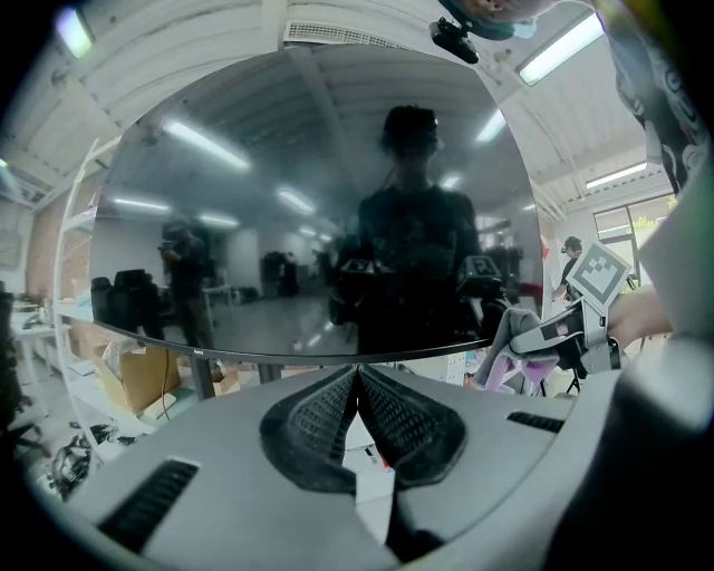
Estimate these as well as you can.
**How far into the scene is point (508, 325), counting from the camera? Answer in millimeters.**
Its depth is about 202 millimeters.

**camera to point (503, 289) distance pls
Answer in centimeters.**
Looks like 23.1 centimeters.

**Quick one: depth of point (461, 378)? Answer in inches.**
23.4 inches, roughly.

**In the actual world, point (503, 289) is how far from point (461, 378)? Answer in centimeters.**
Close to 57.4 centimeters.

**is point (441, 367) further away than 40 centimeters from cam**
yes

